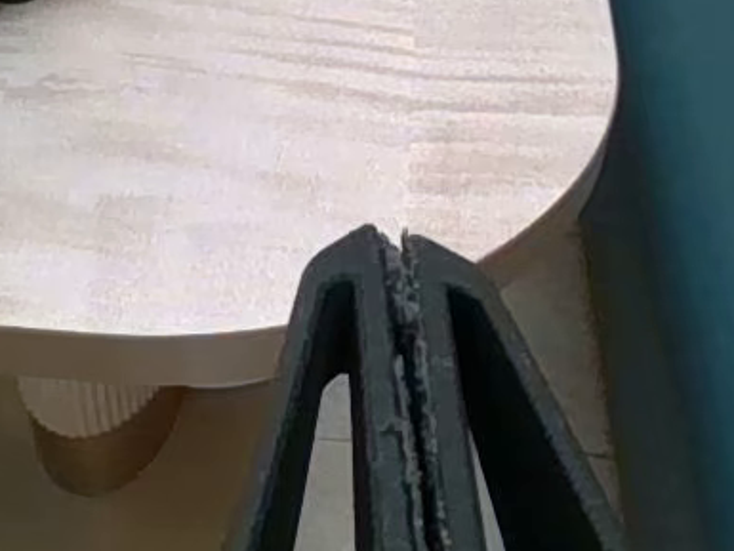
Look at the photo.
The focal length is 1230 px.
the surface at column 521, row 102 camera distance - 402 mm.
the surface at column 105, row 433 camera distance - 1083 mm.
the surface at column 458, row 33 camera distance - 428 mm.
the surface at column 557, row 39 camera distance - 429 mm.
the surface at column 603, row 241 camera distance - 1022 mm.
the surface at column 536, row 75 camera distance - 413 mm.
